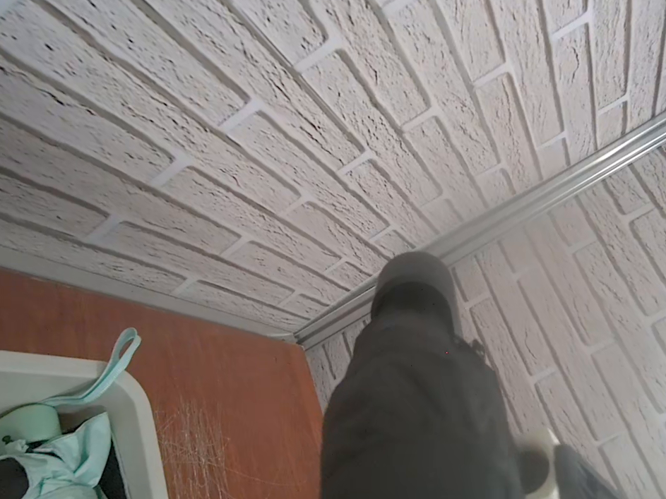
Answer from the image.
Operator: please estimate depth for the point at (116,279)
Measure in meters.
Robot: 0.621
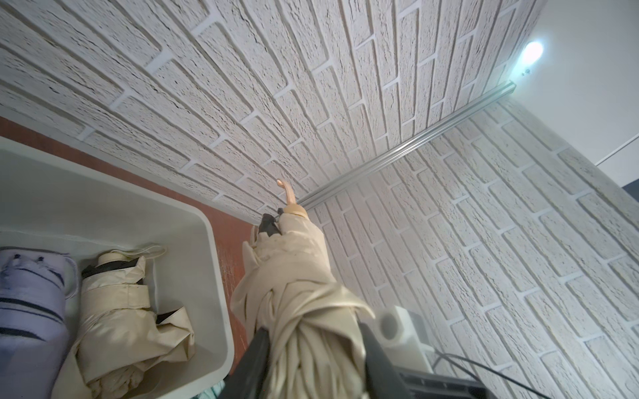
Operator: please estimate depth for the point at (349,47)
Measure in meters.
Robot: 0.448
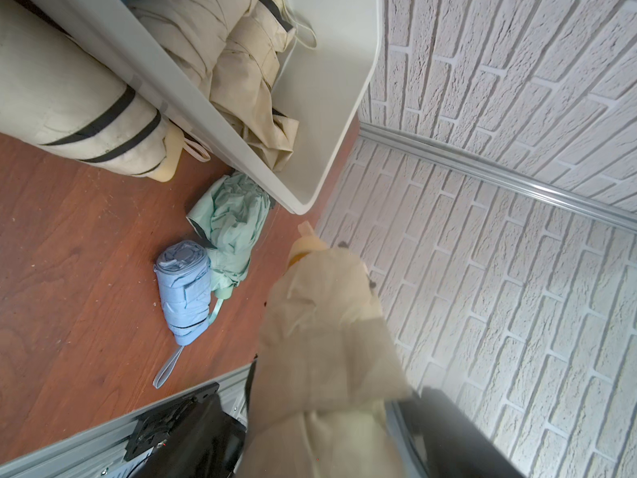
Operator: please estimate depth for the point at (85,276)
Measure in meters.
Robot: 0.271
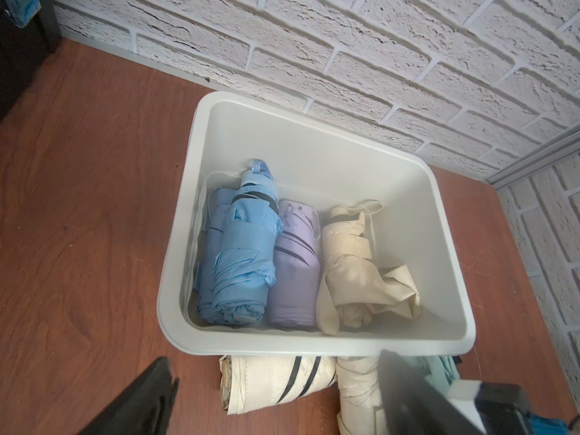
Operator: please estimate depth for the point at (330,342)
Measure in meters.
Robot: 0.183
